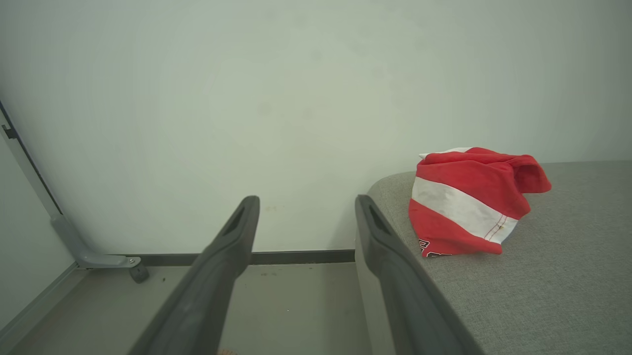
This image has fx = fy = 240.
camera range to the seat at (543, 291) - 232 mm.
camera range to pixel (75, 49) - 488 mm.
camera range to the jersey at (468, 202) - 281 mm.
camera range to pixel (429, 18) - 429 mm.
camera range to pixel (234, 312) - 626 mm.
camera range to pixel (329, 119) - 538 mm.
